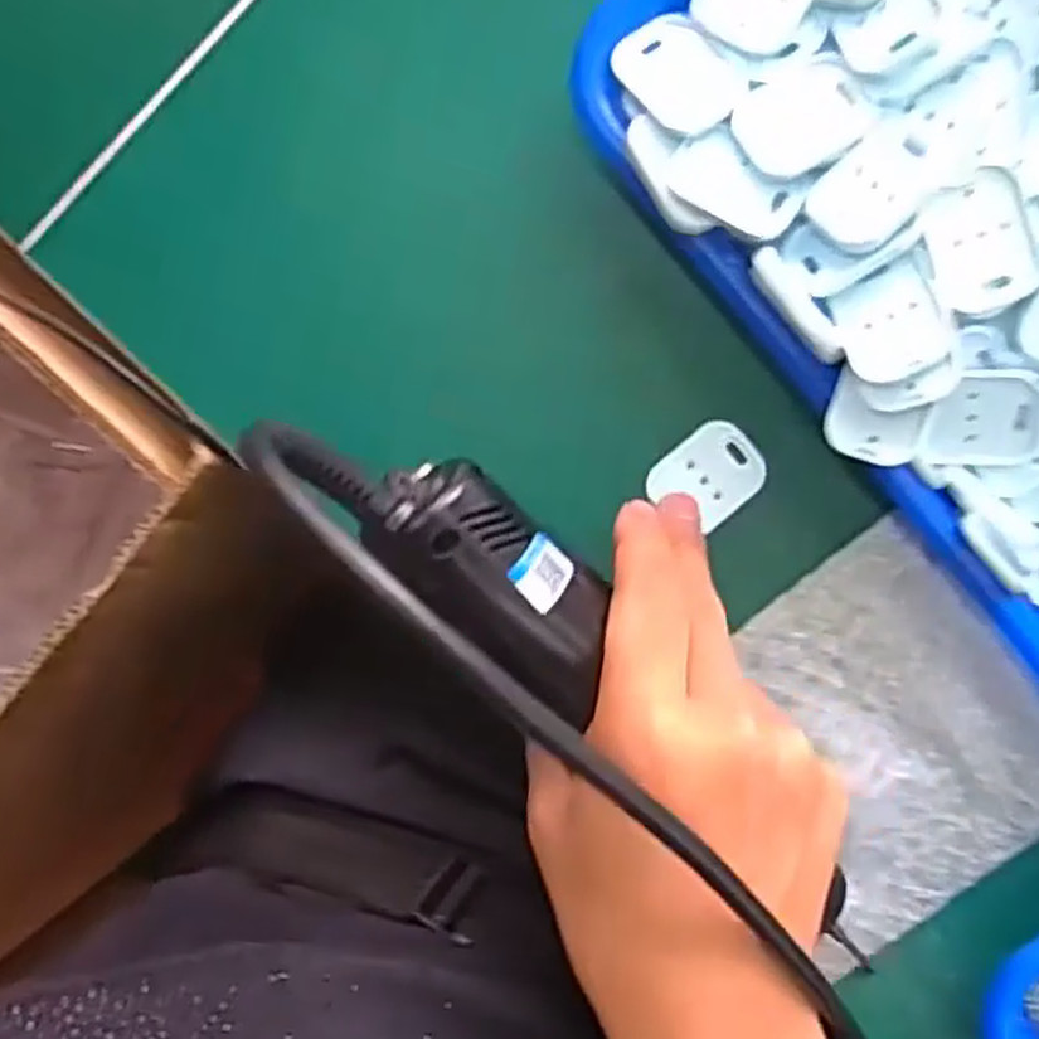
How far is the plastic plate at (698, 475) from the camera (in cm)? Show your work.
Edge pixels: (651, 501), (738, 427)
Physical size ≈ 4.0 cm
Size in pixels = √((738 − 651)² + (501 − 427)²) = 114 px
Focal length ≈ 980 px
Depth = focal length × physical size / size in pixels = 980 × 4.0 / 114 = 34.4 cm
